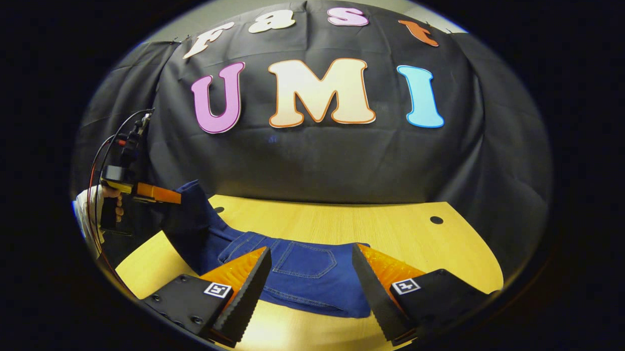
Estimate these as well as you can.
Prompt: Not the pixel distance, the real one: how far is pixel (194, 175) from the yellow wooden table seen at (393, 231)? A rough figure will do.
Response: 93cm.

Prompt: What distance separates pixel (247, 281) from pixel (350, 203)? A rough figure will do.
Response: 57cm.

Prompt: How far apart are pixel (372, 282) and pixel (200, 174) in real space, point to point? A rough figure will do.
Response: 85cm.

